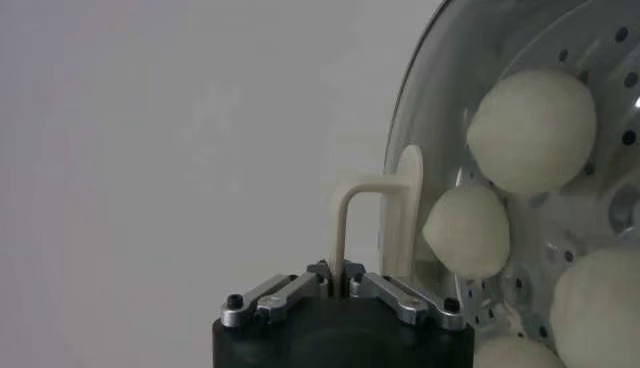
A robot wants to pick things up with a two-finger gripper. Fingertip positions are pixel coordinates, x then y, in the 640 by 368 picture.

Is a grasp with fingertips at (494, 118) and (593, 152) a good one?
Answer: Yes

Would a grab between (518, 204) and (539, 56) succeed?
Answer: Yes

